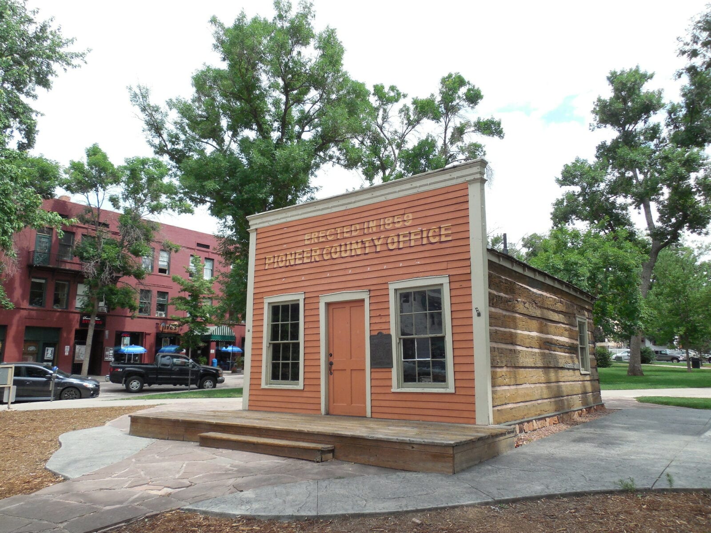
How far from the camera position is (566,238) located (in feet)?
76.1

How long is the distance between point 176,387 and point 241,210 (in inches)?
363

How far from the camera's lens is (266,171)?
70.7 ft

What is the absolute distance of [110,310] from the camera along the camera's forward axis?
100 feet

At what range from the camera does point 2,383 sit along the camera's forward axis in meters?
12.8

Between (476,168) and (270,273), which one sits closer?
(476,168)

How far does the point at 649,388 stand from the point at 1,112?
82.0 ft

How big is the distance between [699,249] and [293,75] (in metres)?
42.4

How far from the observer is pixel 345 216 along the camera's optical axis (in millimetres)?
9086

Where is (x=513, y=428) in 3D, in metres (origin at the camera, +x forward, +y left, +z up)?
(6.92, -2.23, -2.30)

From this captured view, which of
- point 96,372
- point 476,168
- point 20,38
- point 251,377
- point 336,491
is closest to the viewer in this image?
point 336,491

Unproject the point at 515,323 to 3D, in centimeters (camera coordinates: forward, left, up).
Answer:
(823, -270, -95)

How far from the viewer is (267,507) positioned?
448 centimetres

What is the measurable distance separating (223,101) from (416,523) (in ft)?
78.4

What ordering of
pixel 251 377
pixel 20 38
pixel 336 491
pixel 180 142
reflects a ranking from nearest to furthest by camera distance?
pixel 336 491 < pixel 251 377 < pixel 20 38 < pixel 180 142

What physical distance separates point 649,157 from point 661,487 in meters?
27.8

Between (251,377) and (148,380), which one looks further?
(148,380)

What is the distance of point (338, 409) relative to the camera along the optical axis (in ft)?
28.1

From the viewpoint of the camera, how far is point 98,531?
160 inches

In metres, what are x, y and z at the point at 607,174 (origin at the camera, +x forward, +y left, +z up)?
(29.16, -15.01, 5.50)

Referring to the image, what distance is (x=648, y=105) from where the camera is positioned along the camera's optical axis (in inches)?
1128

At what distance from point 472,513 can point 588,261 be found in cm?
1911

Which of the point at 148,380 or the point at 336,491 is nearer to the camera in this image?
the point at 336,491
